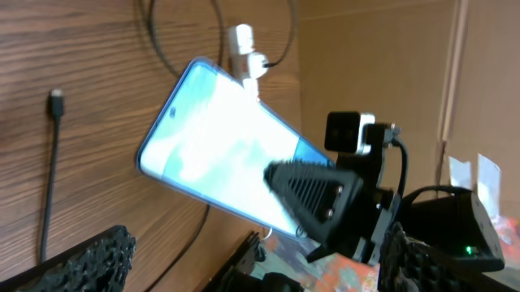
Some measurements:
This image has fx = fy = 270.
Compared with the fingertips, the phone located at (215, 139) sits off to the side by 1 inch to the left.
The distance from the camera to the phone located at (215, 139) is 7 inches.
